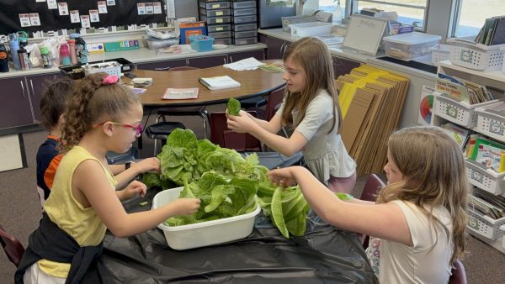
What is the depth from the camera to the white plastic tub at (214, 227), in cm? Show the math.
Edges: (157, 226), (260, 209)
Real size parallel to the image plane: about 31.6 cm
Size in pixels = sqrt((260 - 157)^2 + (226 - 209)^2) = 104 px
Focal length: about 460 px
Distance = focal length * real size / size in pixels = 460 * 31.6 / 104 = 139.8 cm
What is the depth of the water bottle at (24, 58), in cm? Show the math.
Edges: (20, 44), (26, 69)
Real size parallel to the image plane: about 25.0 cm
Size in pixels = sqrt((26 - 20)^2 + (69 - 44)^2) = 26 px
Distance = focal length * real size / size in pixels = 460 * 25.0 / 26 = 442.3 cm
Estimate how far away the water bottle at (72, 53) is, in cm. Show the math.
Edges: (71, 39), (73, 64)
Real size parallel to the image plane: about 25.8 cm
Size in pixels = sqrt((73 - 71)^2 + (64 - 39)^2) = 25 px
Distance = focal length * real size / size in pixels = 460 * 25.8 / 25 = 474.7 cm
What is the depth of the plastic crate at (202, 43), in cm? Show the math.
Edges: (189, 41), (214, 41)
Real size parallel to the image plane: about 27.6 cm
Size in pixels = 214 - 189 = 25 px
Distance = focal length * real size / size in pixels = 460 * 27.6 / 25 = 507.8 cm
